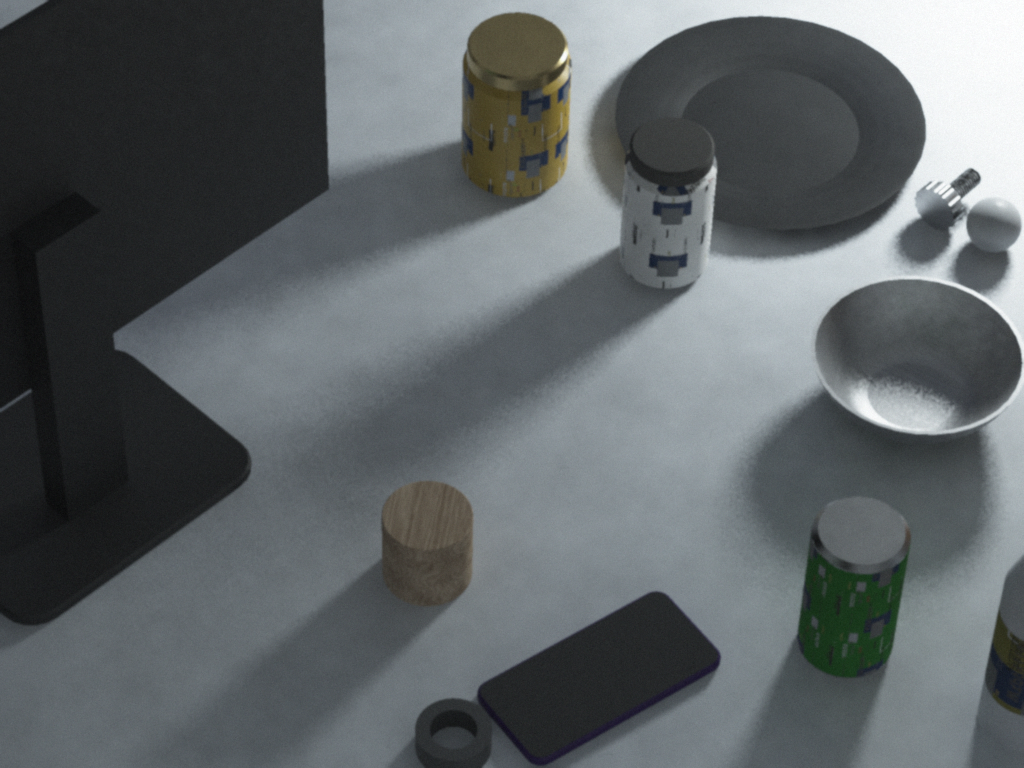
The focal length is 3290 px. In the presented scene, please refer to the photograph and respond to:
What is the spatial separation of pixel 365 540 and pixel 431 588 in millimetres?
78

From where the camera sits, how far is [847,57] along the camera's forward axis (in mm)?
2654

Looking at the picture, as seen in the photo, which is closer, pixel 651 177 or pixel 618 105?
pixel 651 177

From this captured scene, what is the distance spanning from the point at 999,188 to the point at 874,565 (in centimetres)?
51.6

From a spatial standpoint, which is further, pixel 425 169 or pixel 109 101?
pixel 425 169

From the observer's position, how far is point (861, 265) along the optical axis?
8.247ft

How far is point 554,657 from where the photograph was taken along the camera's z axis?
7.365 ft

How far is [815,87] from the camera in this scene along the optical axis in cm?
264.2

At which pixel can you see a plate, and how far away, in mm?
(783, 117), 2617 mm

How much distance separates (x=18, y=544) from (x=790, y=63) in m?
0.768

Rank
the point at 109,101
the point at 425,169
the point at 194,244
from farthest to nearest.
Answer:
the point at 425,169
the point at 194,244
the point at 109,101

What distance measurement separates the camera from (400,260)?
250.8 cm

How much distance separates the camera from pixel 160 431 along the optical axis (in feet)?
7.787

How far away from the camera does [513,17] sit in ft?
8.221

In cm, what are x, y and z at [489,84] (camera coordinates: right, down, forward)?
(-1.7, -22.5, 247.3)

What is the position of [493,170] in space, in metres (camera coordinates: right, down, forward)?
(-0.014, -0.164, 2.531)

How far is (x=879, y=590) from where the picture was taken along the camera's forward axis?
2176 millimetres

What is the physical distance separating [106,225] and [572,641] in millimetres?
425
